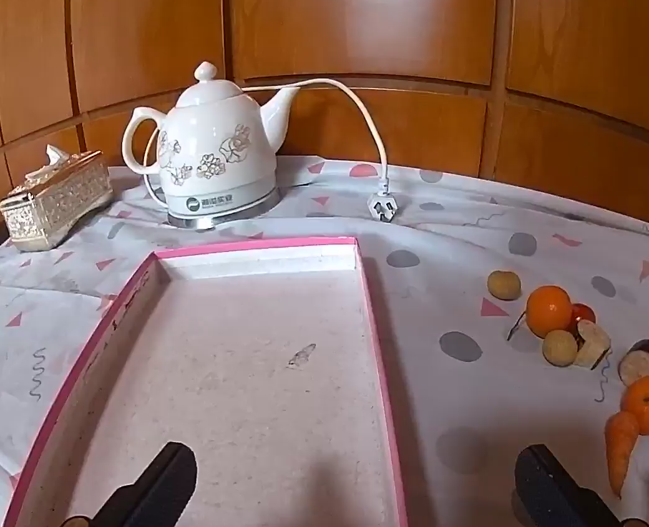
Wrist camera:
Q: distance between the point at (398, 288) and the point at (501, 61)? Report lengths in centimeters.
Straight line: 36.4 cm.

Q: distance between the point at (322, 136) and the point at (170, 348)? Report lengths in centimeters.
Straight line: 39.8 cm.

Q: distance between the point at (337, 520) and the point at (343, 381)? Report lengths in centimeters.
Straight line: 8.9 cm.

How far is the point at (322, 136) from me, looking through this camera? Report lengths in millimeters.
The camera is 548 mm from the point at (322, 136).

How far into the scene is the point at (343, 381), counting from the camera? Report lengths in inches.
Maybe 8.7 in.

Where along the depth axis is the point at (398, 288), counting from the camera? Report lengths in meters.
Somewhere near 0.306 m.

